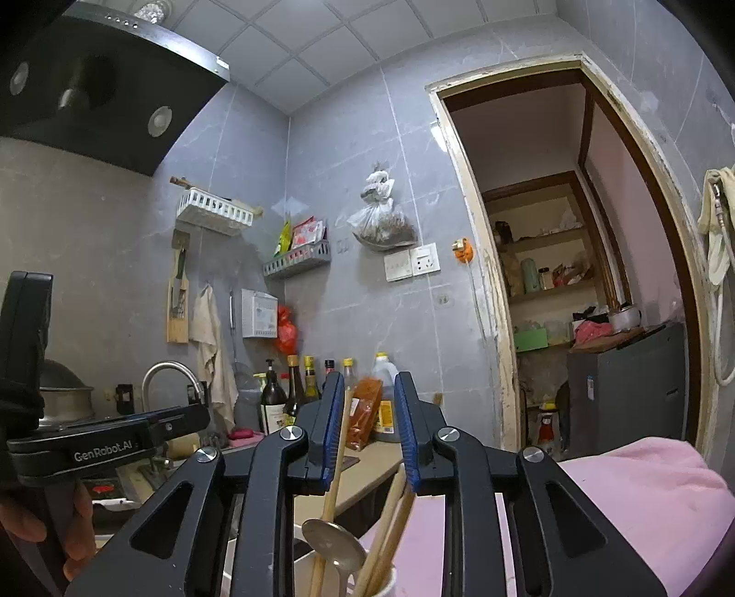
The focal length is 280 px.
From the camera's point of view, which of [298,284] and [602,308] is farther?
[602,308]

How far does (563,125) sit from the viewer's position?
1.315 metres

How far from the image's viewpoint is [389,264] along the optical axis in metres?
0.872

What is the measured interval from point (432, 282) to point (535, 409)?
1423mm

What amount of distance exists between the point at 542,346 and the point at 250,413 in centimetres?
167.7

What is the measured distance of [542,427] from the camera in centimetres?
129.4

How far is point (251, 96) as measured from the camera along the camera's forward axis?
41.97 inches

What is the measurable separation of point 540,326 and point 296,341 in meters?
1.658

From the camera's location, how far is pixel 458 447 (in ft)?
0.246

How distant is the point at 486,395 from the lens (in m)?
0.686

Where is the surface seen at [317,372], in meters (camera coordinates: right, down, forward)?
(-0.166, 0.233, 0.977)

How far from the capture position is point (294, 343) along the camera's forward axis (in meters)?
0.989

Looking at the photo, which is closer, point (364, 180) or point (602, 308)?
point (364, 180)

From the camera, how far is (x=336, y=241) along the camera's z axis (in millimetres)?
1004

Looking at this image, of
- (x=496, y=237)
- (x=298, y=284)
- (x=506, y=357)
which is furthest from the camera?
(x=496, y=237)

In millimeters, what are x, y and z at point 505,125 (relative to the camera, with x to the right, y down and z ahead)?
(969, -1247, 1467)

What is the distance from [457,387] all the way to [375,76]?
4.527ft
